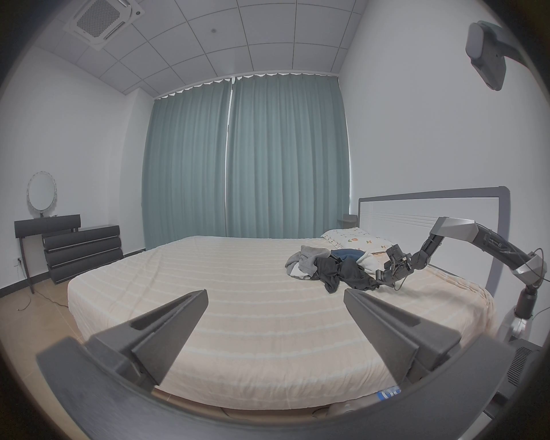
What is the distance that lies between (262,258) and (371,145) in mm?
1510

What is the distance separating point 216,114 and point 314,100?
58.11 inches

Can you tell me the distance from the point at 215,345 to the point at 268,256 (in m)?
0.763

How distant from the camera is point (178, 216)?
6.692ft

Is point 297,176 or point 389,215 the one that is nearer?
point 389,215

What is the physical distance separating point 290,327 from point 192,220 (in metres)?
2.099

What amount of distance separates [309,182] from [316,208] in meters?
0.367

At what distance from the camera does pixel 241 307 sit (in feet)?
1.552

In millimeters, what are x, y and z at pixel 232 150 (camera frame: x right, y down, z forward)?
(-580, -963, 1910)

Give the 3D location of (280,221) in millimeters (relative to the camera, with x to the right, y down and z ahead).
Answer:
(80, 23, 1964)

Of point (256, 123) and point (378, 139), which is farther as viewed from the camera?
point (256, 123)

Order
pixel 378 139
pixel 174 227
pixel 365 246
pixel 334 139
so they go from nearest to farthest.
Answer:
1. pixel 365 246
2. pixel 378 139
3. pixel 334 139
4. pixel 174 227

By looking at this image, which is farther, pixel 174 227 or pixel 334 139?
pixel 174 227

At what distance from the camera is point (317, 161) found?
73.98 inches

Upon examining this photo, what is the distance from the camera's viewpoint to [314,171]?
74.52 inches

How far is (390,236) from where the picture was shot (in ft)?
3.338

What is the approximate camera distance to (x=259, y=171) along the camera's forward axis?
75.55 inches

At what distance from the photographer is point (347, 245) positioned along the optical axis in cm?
103.6

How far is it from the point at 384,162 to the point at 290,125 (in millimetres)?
1328

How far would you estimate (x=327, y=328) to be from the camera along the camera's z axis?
361 mm

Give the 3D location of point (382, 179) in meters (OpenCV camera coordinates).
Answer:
(0.982, -0.366, 1.138)

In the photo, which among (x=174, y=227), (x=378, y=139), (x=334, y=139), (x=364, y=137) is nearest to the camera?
(x=378, y=139)

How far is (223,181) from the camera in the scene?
1.951m
